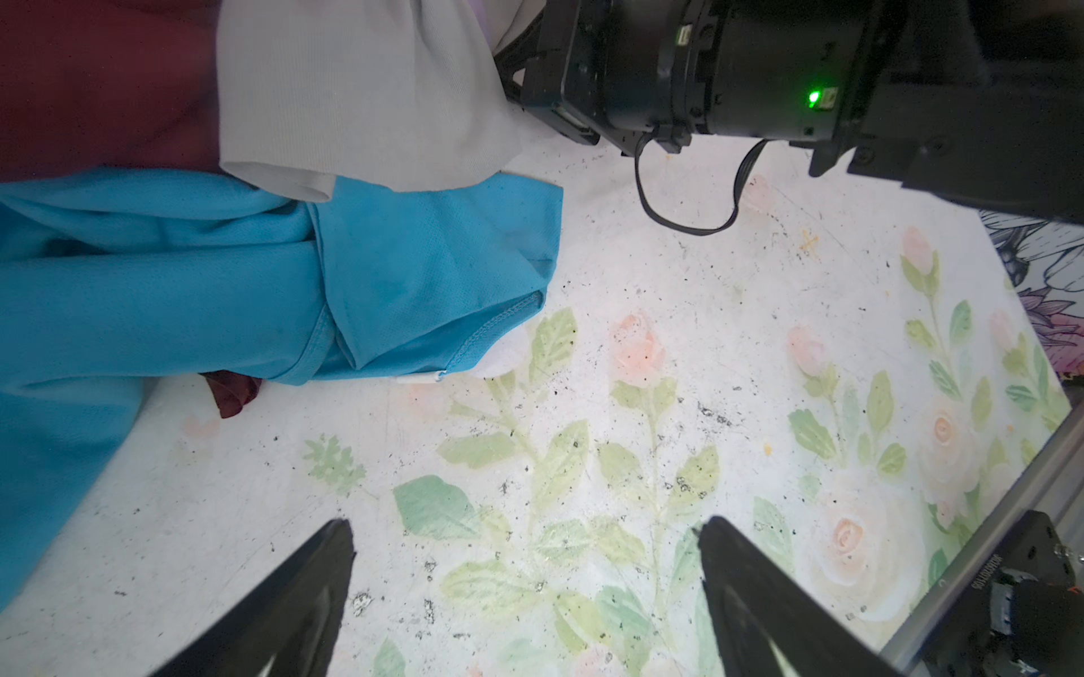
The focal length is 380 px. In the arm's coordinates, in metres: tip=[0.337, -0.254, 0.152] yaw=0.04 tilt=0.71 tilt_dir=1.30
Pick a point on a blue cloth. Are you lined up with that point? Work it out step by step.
Blue cloth: pixel (164, 271)
Where the gripper would land if lowered straight down: (464, 467)
Gap right in the image ≈ -0.119 m
Gap up in the image ≈ 0.078 m
Image right, in the arm's axes = (cos(yaw), sin(yaw)) = (cos(0.04), sin(0.04)) = (0.999, 0.040)
Image up, in the arm's axes = (-sin(yaw), cos(yaw)) = (-0.040, 0.999)
Move = gap right × image right + gap up × image up = -0.119 × (0.999, 0.040) + 0.078 × (-0.040, 0.999) = (-0.122, 0.073) m
Goal = tip + move = (0.337, -0.254) + (-0.122, 0.073) = (0.215, -0.181) m
Length of the move = √((-0.122)² + 0.073²) = 0.142 m
Lined up (within 0.02 m)? 0.142 ≥ 0.02, so no
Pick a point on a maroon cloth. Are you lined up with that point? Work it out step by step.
Maroon cloth: pixel (107, 66)
Where the gripper would land if lowered straight down: (464, 467)
Gap right in the image ≈ -0.115 m
Gap up in the image ≈ 0.119 m
Image right, in the arm's axes = (cos(yaw), sin(yaw)) = (cos(0.04), sin(0.04)) = (0.999, 0.040)
Image up, in the arm's axes = (-sin(yaw), cos(yaw)) = (-0.040, 0.999)
Move = gap right × image right + gap up × image up = -0.115 × (0.999, 0.040) + 0.119 × (-0.040, 0.999) = (-0.120, 0.114) m
Goal = tip + move = (0.337, -0.254) + (-0.120, 0.114) = (0.217, -0.140) m
Length of the move = √((-0.120)² + 0.114²) = 0.166 m
Lined up (within 0.02 m)? 0.166 ≥ 0.02, so no
